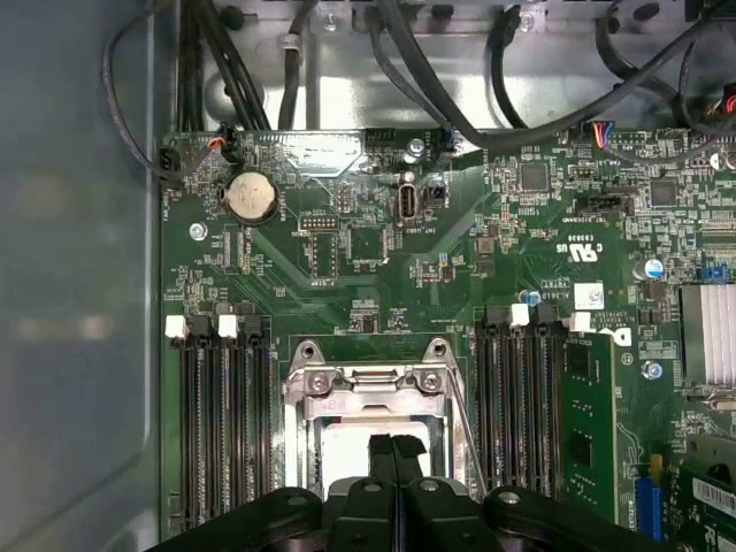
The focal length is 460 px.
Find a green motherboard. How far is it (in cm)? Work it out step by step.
Pixel: (564, 269)
Opposite edges: (166, 333), (712, 336)
Apparent span = √((712 − 166)² + (336 − 333)²) = 546 px
Real span ≈ 22.1 cm
Distance = focal length × real span ÷ apparent span = 460 × 22.1 ÷ 546 = 18.6 cm
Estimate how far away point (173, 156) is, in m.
0.189
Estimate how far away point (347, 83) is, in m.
0.215
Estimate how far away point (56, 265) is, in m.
0.131
